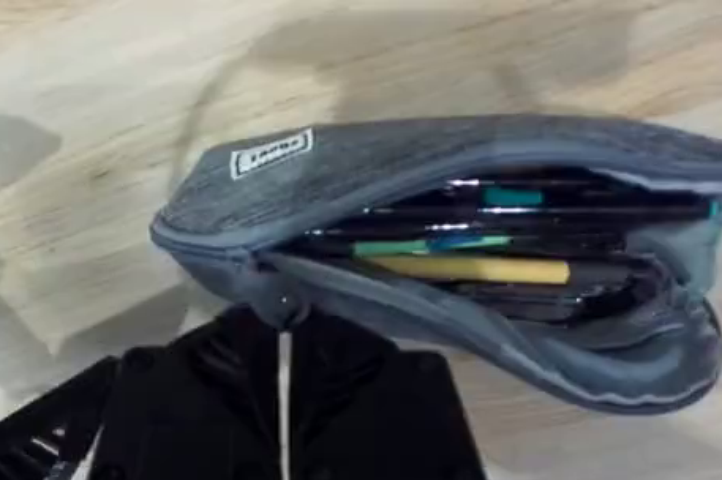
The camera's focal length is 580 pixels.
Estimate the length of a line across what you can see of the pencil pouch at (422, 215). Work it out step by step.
Real size ~ 22.4 cm
Edge pixels: (199, 159), (708, 287)
Apparent size = sqrt((708 - 199)**2 + (287 - 159)**2) = 525 px
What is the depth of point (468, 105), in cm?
26.9
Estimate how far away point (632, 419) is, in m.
0.29
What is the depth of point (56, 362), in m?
0.33
